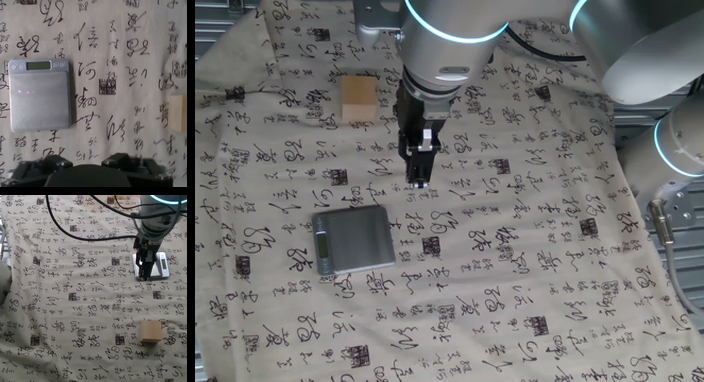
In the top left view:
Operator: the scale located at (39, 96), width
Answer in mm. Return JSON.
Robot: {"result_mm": 102}
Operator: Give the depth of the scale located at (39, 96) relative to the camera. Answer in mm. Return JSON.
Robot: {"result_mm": 404}
